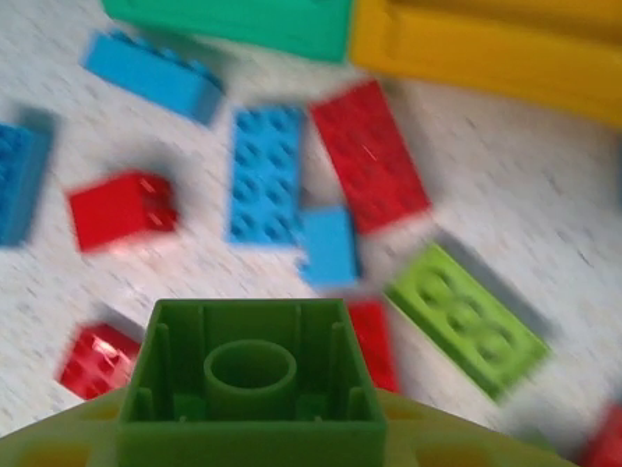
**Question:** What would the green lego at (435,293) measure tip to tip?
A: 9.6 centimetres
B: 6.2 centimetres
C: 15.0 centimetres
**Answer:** B

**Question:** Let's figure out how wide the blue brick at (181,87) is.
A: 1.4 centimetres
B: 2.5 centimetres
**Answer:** B

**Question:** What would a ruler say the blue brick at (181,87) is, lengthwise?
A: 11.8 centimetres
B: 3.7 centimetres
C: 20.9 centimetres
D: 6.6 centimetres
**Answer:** D

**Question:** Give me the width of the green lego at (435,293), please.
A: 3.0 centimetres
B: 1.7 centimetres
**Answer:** A

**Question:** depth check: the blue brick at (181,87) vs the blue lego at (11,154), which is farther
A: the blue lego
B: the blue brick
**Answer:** A

